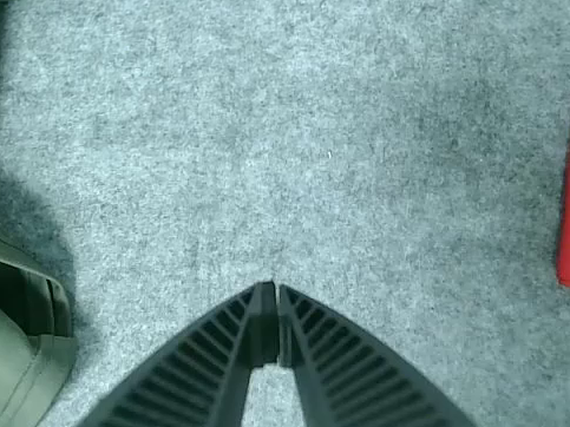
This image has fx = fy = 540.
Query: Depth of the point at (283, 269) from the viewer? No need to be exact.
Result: Looks like 25cm.
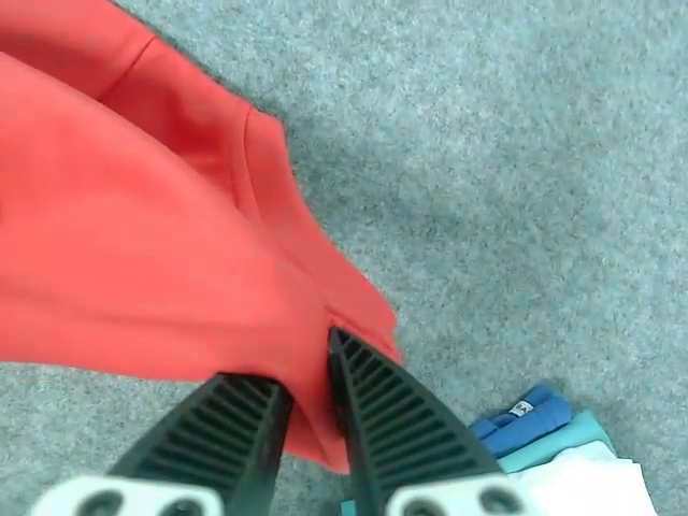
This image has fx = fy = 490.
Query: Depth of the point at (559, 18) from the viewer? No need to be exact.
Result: Looks like 28cm.
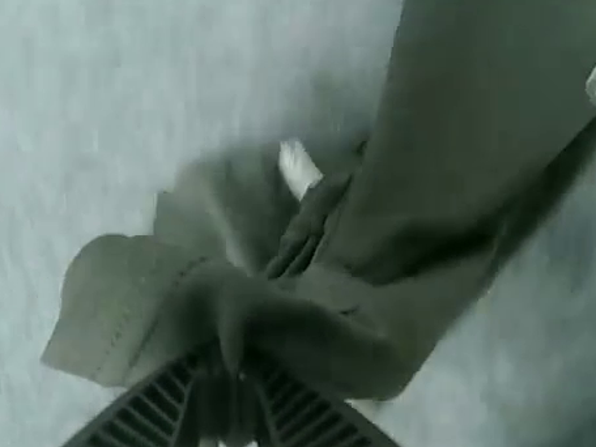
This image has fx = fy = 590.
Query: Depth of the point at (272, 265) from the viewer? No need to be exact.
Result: Looks like 22cm.
